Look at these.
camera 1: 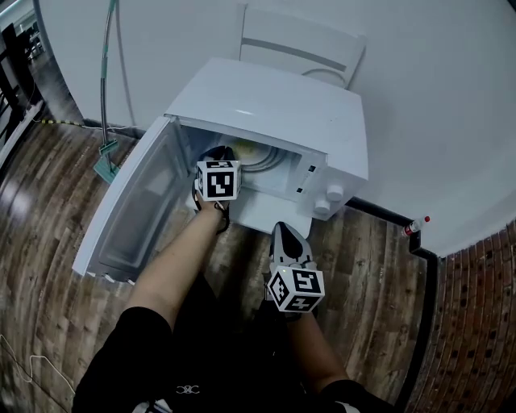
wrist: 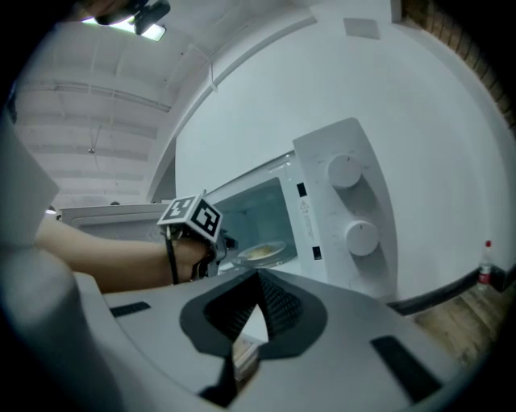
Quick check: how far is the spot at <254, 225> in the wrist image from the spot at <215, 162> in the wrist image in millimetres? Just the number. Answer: 624
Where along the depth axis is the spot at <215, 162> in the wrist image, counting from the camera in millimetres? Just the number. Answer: 868
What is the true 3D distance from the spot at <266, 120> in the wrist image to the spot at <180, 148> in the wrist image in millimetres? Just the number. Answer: 1308
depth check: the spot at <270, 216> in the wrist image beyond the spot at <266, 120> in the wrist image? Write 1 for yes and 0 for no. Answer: 0
